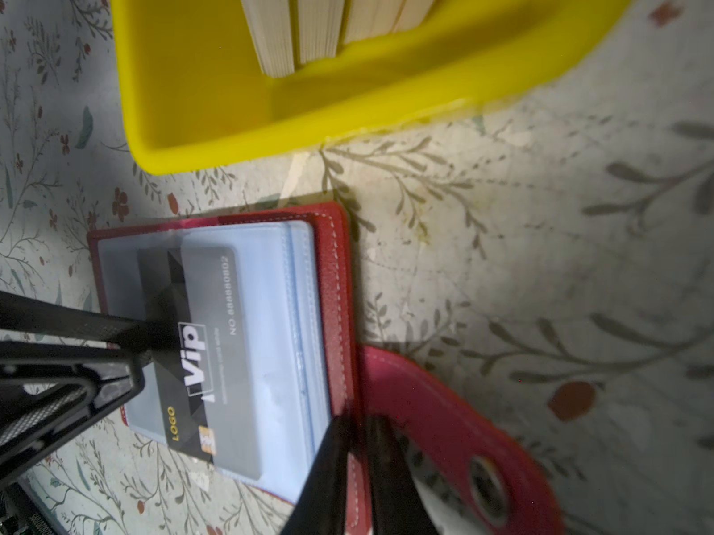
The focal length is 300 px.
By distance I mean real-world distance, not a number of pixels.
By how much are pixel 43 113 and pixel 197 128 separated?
0.202 m

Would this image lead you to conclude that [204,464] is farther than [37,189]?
No

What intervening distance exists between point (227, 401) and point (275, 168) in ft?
0.271

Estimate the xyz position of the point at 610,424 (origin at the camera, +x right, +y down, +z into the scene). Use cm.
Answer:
(5.6, 3.2, 6.6)

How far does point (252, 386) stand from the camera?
10.8 centimetres

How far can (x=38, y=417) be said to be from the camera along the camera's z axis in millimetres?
93

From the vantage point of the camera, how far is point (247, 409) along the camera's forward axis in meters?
0.111

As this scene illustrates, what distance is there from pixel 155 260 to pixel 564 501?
155 mm

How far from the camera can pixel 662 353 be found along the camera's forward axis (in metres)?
0.060

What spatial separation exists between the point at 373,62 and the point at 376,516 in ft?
0.371

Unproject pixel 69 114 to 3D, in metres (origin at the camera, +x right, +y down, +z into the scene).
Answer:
(-0.166, -0.082, 0.175)

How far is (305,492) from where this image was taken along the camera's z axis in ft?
0.216

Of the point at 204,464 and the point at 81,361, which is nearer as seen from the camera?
the point at 81,361

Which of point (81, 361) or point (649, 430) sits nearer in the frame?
point (649, 430)

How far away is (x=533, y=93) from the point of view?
65mm

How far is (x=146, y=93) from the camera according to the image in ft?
0.232

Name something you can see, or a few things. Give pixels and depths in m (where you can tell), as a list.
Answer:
- yellow tray (225, 116)
- snap strap (448, 430): 0.081 m

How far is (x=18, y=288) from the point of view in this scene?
262 millimetres
